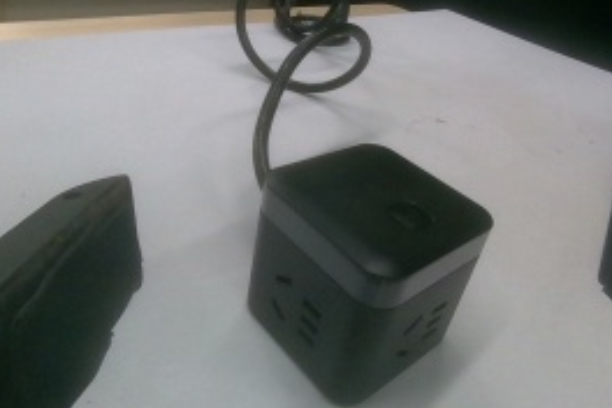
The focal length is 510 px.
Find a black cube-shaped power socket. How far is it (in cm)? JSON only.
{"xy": [372, 235], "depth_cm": 14.4}
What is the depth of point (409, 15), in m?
0.627
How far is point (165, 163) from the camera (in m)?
0.260
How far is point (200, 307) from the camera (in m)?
0.186
